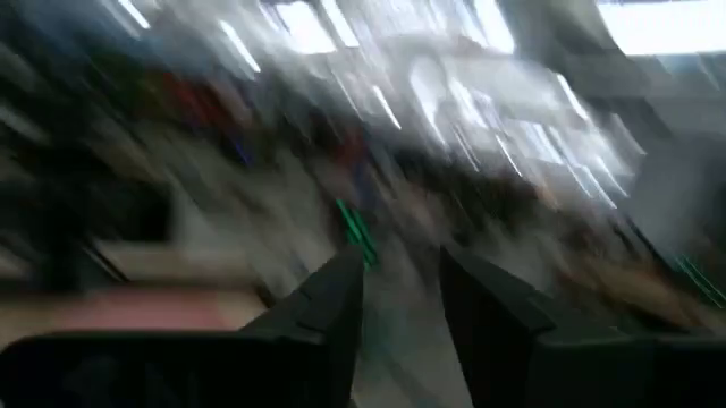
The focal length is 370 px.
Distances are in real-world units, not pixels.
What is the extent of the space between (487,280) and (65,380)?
0.074 metres

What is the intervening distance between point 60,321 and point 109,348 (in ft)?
2.204

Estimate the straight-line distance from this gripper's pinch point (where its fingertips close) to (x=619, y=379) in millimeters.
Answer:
71

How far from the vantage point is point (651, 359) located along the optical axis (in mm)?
37

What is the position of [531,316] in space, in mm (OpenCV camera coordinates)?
(31, 21, 66)

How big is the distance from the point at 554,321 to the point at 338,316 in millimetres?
39

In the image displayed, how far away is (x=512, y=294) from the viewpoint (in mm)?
75

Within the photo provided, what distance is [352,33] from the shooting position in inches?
94.47

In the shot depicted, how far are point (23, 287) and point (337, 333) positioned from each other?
0.751 metres

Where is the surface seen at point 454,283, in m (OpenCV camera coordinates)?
(0.023, 0.020, 0.091)

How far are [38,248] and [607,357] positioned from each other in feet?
2.711

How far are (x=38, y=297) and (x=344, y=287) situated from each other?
0.716 meters

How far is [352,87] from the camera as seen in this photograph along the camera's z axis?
2414 mm

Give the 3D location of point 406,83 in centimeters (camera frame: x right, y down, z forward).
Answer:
(29.4, -76.8, 236.5)

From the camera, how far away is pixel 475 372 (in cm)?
7.9

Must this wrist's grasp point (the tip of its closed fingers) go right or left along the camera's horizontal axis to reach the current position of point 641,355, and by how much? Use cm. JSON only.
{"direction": "right", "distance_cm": 1.9}

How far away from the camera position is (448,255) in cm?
10.0

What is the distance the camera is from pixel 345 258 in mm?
95

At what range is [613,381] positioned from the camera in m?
0.042

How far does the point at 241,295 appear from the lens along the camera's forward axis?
2.539 ft

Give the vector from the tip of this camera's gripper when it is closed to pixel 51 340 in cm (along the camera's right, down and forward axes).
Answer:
(-4.0, -0.5, -7.4)
